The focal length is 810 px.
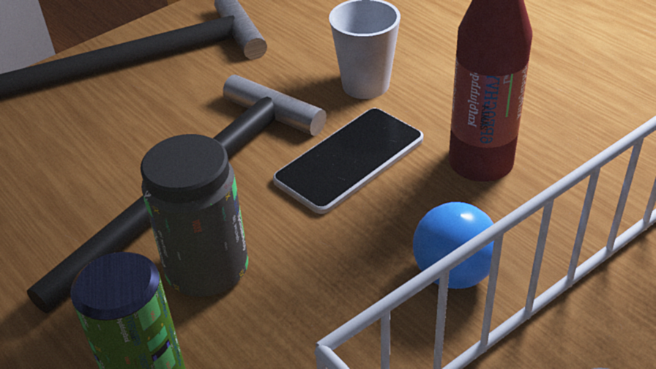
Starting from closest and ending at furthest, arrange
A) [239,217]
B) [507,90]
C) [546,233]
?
[546,233] → [239,217] → [507,90]

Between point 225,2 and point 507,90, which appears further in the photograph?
point 225,2

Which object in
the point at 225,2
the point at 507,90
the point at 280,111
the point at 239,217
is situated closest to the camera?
the point at 239,217

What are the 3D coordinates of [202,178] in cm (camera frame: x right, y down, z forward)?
(-8.9, -0.4, 57.4)

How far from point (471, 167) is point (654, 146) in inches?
7.10

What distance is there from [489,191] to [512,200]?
0.071ft

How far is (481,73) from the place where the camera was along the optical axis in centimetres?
65.6

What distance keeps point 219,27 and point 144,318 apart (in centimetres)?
49.1

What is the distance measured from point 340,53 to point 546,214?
0.326 m

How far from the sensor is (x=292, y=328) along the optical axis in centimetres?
62.2

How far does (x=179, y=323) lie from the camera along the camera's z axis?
63.0cm

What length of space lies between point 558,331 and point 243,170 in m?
0.317

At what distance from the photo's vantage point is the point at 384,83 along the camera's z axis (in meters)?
0.825

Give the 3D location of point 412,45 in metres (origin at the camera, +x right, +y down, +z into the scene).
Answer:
(0.093, -0.153, 0.899)

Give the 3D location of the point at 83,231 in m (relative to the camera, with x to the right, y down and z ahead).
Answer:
(-0.212, 0.041, 0.709)

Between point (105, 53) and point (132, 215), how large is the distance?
0.261m

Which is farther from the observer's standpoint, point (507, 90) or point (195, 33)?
point (195, 33)

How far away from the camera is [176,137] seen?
2.000 feet

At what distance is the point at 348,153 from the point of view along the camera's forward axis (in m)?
0.757

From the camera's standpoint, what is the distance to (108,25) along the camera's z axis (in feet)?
7.091

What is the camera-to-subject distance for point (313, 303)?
63.9 centimetres

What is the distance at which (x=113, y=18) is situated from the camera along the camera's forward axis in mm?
2185

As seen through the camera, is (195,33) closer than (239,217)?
No
